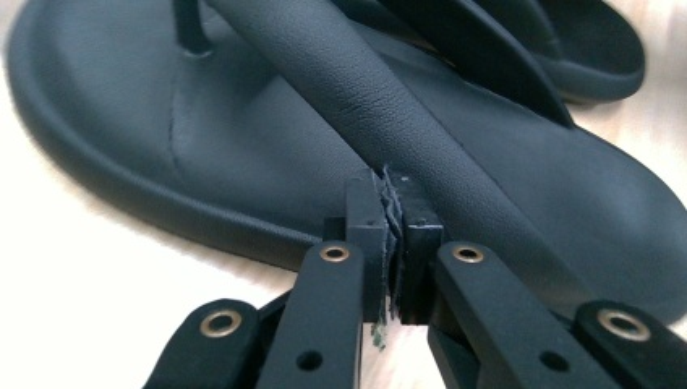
Is the surface at (245, 235) nearer than 30 centimeters to the camera or not? True or false?

true

Of the surface at (415, 195) and the surface at (601, 128), which lies nearer to the camera?

surface at (415, 195)

How far away does the surface at (545, 54) sit from the point where this was shot, in cm? Leave out the unit.

20.9

